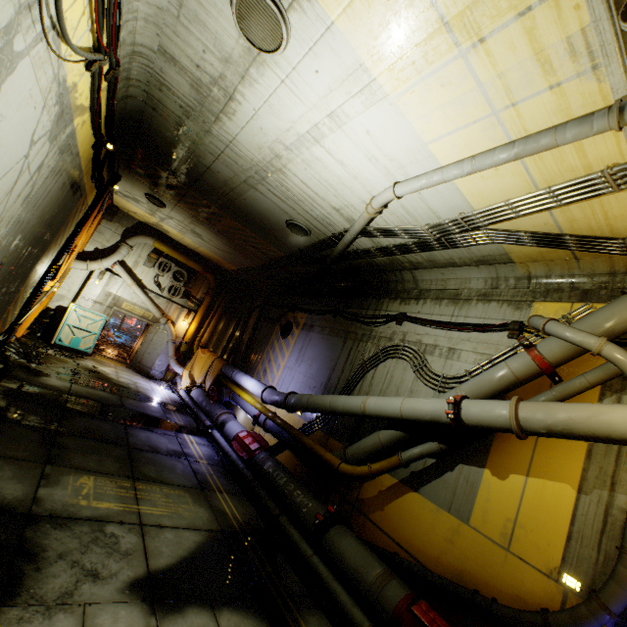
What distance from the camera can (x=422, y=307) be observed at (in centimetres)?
860

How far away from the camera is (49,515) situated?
4387 millimetres

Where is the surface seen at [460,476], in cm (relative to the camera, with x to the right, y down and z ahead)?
(283, 314, 603)

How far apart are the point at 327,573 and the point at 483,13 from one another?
26.2ft

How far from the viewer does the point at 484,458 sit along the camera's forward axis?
231 inches

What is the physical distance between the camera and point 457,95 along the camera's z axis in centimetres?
401

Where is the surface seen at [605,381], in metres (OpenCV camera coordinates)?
(4.54, 1.06, 4.87)

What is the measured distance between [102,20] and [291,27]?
2249mm

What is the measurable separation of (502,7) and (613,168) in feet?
7.90

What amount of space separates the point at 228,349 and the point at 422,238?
1334 cm

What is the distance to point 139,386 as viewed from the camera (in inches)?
538

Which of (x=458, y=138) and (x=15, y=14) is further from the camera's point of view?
(x=458, y=138)

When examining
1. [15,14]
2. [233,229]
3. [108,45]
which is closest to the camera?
[15,14]

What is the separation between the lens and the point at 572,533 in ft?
15.1

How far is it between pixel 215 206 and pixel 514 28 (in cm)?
916

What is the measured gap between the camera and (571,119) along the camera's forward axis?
3723mm

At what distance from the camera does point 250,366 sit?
14680 millimetres

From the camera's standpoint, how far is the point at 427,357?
7.77 meters

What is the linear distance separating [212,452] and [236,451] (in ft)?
2.49

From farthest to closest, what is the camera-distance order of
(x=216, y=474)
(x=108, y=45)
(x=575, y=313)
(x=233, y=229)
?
(x=233, y=229), (x=216, y=474), (x=575, y=313), (x=108, y=45)

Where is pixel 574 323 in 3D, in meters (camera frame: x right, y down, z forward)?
(4.30, 0.17, 5.16)

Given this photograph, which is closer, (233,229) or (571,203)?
(571,203)
